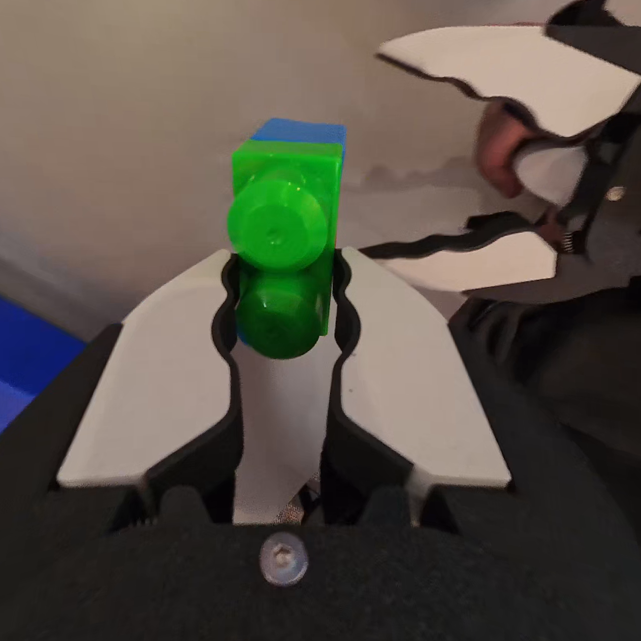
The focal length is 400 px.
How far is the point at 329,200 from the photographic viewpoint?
0.366ft

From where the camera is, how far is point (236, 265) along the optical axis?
11.8 cm

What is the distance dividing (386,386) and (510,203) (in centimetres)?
34.1

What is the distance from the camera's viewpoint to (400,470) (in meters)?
0.07

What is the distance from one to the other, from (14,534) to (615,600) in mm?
78

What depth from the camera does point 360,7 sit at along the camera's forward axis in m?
0.27

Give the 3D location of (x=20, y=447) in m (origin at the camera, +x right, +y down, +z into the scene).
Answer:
(-0.050, 0.021, 0.065)

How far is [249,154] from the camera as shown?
10.6cm

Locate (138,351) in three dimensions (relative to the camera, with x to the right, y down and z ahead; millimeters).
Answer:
(-39, 6, 83)

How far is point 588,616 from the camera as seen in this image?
0.05m

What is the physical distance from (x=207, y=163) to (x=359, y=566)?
0.926 feet

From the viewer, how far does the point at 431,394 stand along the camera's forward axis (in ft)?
0.26

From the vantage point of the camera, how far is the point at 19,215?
0.832 ft

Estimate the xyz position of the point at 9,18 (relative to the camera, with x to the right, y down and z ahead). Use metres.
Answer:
(-0.193, -0.187, 0.213)

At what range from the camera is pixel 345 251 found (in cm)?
12.3
